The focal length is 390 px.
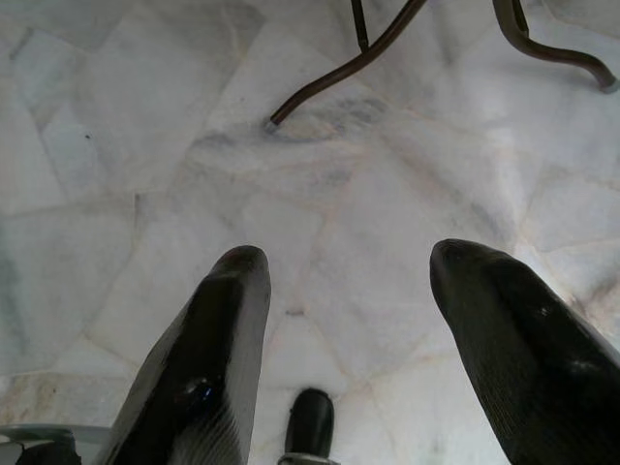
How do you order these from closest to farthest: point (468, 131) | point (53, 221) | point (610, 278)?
1. point (610, 278)
2. point (468, 131)
3. point (53, 221)

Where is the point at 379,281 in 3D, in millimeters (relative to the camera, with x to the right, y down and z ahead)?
(121, 84, 682)

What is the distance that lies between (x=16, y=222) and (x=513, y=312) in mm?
1012

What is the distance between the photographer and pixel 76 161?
33.23 inches

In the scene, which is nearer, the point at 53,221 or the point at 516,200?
the point at 516,200

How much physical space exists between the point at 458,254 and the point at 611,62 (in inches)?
36.50

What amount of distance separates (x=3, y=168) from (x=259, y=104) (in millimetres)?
587

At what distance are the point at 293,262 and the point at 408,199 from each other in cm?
23.8

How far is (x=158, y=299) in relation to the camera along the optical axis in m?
0.723

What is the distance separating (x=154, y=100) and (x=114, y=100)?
9.3cm

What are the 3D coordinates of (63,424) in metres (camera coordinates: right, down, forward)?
(-0.429, 0.333, 0.685)

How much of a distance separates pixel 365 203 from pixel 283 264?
0.187 meters

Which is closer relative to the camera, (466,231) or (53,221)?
(466,231)

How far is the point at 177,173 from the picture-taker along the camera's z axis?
79.5 centimetres

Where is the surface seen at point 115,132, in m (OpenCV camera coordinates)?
(-0.420, -0.219, 0.846)

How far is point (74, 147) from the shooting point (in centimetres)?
85.1

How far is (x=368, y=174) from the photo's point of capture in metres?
0.731

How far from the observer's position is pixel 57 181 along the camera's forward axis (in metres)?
0.840

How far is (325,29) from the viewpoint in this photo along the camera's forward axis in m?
0.840

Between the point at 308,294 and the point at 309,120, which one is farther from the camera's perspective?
the point at 309,120

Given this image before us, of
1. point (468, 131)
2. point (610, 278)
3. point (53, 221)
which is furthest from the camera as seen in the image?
point (53, 221)

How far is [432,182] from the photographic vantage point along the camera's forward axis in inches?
28.11

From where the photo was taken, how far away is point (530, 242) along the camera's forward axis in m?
0.670
